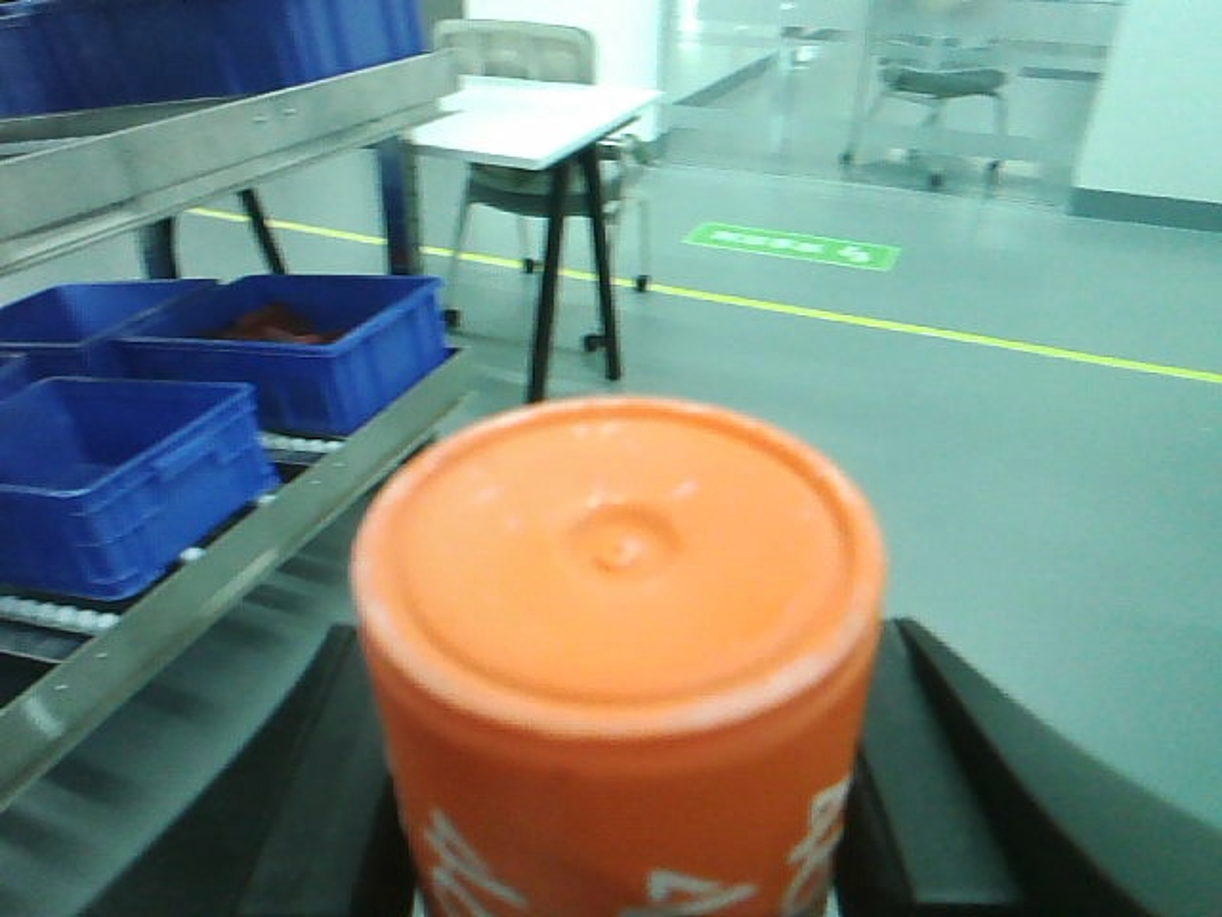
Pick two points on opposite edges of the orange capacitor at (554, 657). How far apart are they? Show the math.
Actual size ≈ 4.1 cm
Edge pixels: (367, 657), (873, 657)
Size in pixels = 873 − 367 = 506 px
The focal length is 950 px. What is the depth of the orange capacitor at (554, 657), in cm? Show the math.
Distance = focal length × actual size / size in pixels = 950 × 4.1 / 506 = 7.7 cm
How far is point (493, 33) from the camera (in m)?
2.512
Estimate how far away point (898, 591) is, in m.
1.821
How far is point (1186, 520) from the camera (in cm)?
202.1
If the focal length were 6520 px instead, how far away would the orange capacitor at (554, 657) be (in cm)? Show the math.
Distance = focal length × actual size / size in pixels = 6520 × 4.1 / 506 = 52.8 cm
